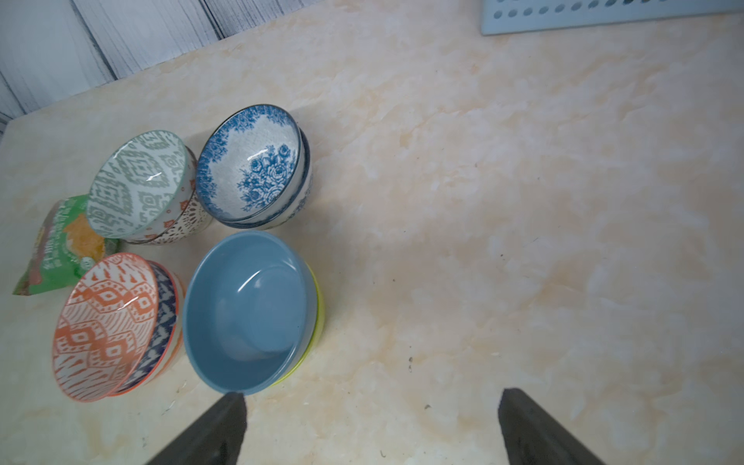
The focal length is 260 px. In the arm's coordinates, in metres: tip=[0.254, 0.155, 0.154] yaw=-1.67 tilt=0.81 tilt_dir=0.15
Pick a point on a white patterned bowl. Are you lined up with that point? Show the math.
White patterned bowl: at (249, 170)
Going straight down, the gripper lands at: (410, 356)
Error right in the image ≈ -0.173 m
Error up in the image ≈ 0.182 m
Image right, in the arm's axes = (cos(yaw), sin(yaw)) = (cos(-1.67), sin(-1.67)) = (-0.099, -0.995)
Image up, in the arm's axes = (-sin(yaw), cos(yaw)) = (0.995, -0.099)
Move = error right · image right + error up · image up = -0.173 · (-0.099, -0.995) + 0.182 · (0.995, -0.099) = (0.198, 0.154) m
Goal = tip + move = (0.254, 0.155) + (0.198, 0.154) = (0.452, 0.309) m
Distance to move = √(0.198² + 0.154²) = 0.251 m
Lined up (within 0.02 m)? 0.251 ≥ 0.02, so no
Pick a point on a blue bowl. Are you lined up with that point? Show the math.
Blue bowl: at (252, 296)
Going straight down, the gripper lands at: (410, 356)
Error right in the image ≈ -0.143 m
Error up in the image ≈ 0.047 m
Image right, in the arm's axes = (cos(yaw), sin(yaw)) = (cos(-1.67), sin(-1.67)) = (-0.099, -0.995)
Image up, in the arm's axes = (-sin(yaw), cos(yaw)) = (0.995, -0.099)
Move = error right · image right + error up · image up = -0.143 · (-0.099, -0.995) + 0.047 · (0.995, -0.099) = (0.061, 0.138) m
Goal = tip + move = (0.254, 0.155) + (0.061, 0.138) = (0.315, 0.293) m
Distance to move = √(0.061² + 0.138²) = 0.151 m
Lined up (within 0.02 m)? 0.151 ≥ 0.02, so no
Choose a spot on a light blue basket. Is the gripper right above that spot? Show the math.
Light blue basket: at (507, 15)
Going straight down, the gripper lands at: (410, 356)
Error right in the image ≈ 0.119 m
Error up in the image ≈ 0.319 m
Image right, in the arm's axes = (cos(yaw), sin(yaw)) = (cos(-1.67), sin(-1.67)) = (-0.099, -0.995)
Image up, in the arm's axes = (-sin(yaw), cos(yaw)) = (0.995, -0.099)
Move = error right · image right + error up · image up = 0.119 · (-0.099, -0.995) + 0.319 · (0.995, -0.099) = (0.306, -0.150) m
Goal = tip + move = (0.254, 0.155) + (0.306, -0.150) = (0.560, 0.005) m
Distance to move = √(0.306² + (-0.150)²) = 0.341 m
Lined up (within 0.02 m)? 0.341 ≥ 0.02, so no
